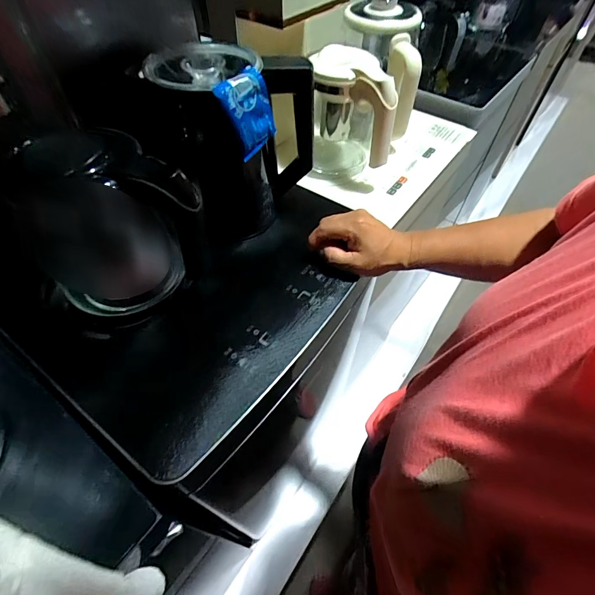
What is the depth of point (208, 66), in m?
0.339
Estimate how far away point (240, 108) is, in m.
0.338
